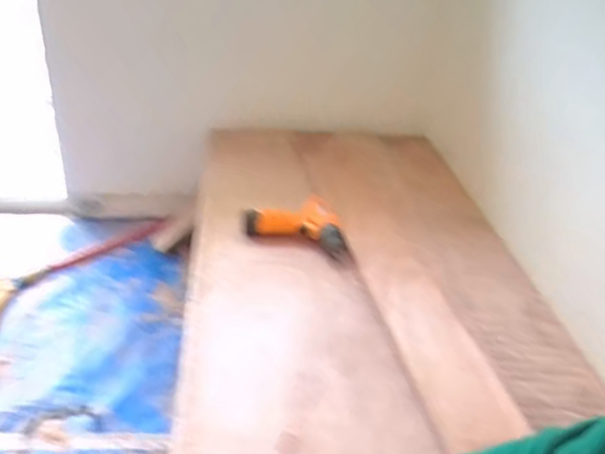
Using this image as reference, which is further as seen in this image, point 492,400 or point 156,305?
point 156,305

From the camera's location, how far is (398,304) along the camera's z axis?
1024 millimetres

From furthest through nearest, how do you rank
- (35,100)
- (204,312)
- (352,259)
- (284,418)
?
1. (35,100)
2. (352,259)
3. (204,312)
4. (284,418)

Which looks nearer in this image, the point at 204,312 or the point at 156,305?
the point at 204,312

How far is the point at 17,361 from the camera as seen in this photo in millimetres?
1333

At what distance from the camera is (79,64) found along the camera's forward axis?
5.428 feet

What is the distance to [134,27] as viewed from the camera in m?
1.598

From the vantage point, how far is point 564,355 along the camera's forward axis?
3.322ft

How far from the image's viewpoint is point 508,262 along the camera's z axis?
1252mm

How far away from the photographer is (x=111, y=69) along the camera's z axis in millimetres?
1646

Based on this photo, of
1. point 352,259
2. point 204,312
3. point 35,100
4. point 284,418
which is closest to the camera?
point 284,418

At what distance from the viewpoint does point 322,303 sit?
106.1cm

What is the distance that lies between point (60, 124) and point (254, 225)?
874 millimetres

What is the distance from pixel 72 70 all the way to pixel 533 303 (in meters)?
1.381

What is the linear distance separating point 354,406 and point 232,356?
0.697 feet

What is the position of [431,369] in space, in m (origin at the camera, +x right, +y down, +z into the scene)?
(0.201, 0.223, 0.911)

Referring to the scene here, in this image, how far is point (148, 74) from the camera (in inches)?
63.35

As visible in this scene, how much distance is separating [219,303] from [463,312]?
45.1cm

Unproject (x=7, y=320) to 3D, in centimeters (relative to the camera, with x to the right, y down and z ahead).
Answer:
(-72.8, 23.1, 143.9)

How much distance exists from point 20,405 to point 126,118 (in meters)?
0.836

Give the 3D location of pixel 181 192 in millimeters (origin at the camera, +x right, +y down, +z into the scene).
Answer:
(-365, -103, 1762)

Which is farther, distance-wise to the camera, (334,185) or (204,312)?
(334,185)

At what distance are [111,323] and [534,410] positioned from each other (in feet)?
3.373
